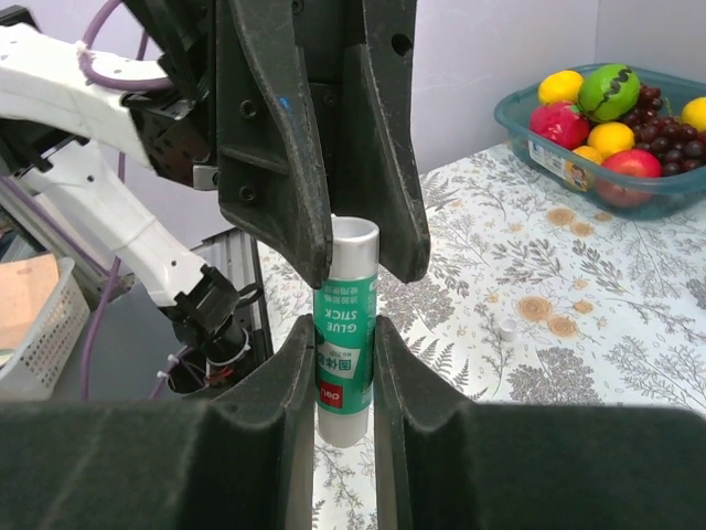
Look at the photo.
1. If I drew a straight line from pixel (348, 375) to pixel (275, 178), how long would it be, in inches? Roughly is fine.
3
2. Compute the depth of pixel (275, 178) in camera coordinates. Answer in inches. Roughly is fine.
6
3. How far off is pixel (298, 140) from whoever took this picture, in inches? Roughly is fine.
4
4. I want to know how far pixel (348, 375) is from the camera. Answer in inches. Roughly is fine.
5
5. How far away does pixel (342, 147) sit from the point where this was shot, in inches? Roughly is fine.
6
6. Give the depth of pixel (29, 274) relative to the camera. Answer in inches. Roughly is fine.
29
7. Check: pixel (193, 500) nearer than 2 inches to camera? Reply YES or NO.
YES.
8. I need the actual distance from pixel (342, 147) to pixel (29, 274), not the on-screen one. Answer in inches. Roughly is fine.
32
